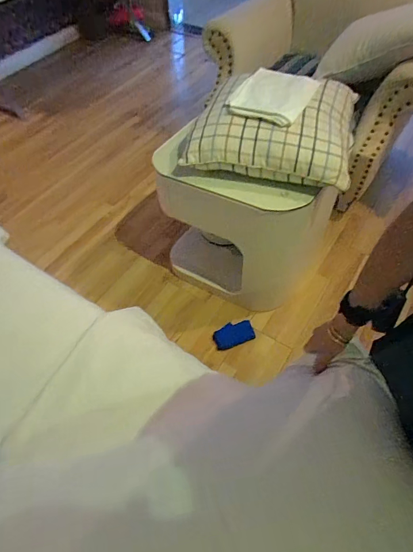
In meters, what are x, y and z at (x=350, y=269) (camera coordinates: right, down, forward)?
(0.672, -0.027, 1.675)

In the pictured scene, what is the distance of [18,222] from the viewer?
1.762 metres

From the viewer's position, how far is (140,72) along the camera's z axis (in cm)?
258.2

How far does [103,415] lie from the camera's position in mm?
718

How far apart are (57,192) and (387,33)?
1584 mm

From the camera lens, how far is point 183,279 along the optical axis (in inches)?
60.66

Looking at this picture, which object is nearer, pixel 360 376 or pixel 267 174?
pixel 360 376

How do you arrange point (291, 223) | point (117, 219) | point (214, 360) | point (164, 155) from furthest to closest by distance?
point (117, 219), point (291, 223), point (214, 360), point (164, 155)

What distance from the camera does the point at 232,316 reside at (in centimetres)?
141.6

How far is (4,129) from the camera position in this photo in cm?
221.0

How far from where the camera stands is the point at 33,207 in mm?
1813

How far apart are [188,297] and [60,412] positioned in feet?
2.782

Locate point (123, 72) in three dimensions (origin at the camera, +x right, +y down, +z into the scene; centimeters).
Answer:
(-57.6, -140.7, 252.0)

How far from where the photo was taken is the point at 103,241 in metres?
1.672

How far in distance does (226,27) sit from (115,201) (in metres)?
0.955

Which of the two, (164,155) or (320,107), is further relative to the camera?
(164,155)

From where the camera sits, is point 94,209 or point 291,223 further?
point 94,209

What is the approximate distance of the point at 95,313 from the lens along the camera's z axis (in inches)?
40.51

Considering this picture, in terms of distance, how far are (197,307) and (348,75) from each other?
1.094 meters

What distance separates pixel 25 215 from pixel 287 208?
136.5 cm

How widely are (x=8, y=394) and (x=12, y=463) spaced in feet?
1.183

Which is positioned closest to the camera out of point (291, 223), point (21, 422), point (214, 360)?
point (21, 422)

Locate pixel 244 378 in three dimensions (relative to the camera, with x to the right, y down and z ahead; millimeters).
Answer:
(140, 373, 1297)
